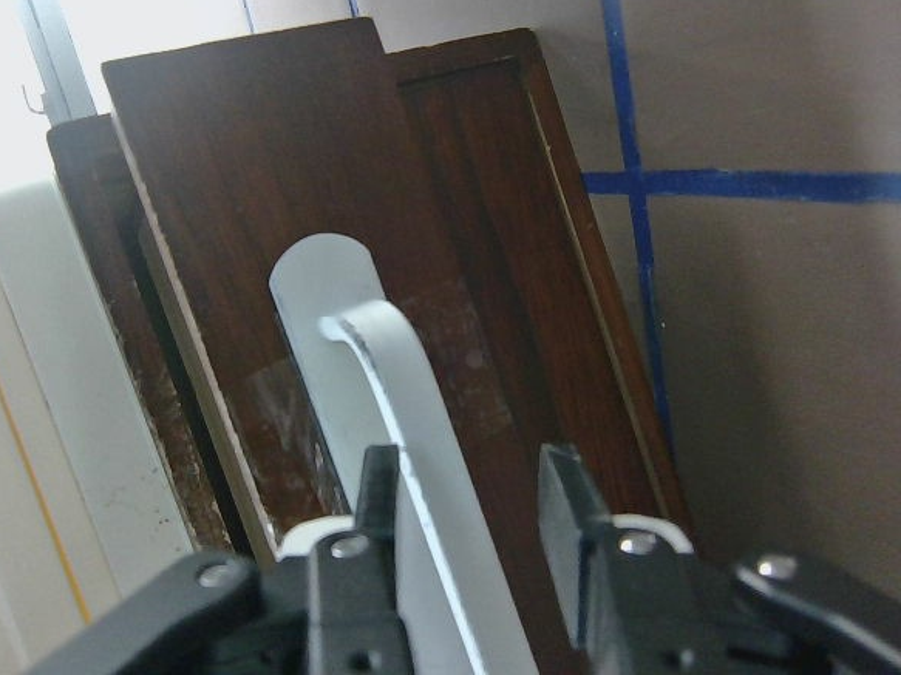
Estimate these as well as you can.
Are my finger tips less than 0.05 metres off from the dark brown drawer located at (252, 135)? Reply YES or NO.
NO
